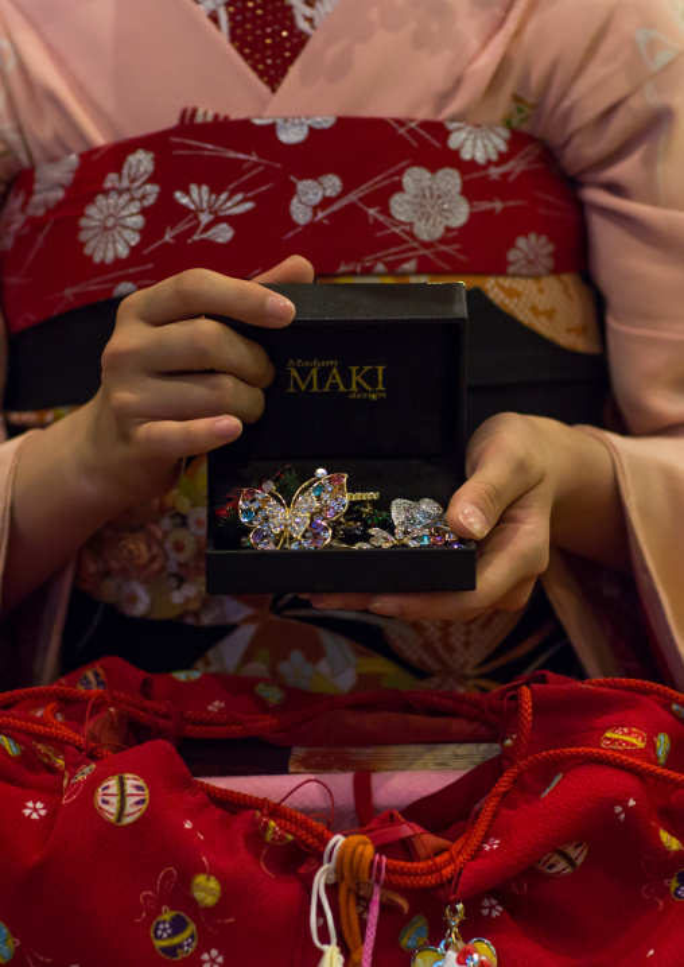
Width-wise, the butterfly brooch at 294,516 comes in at 41 millimeters.
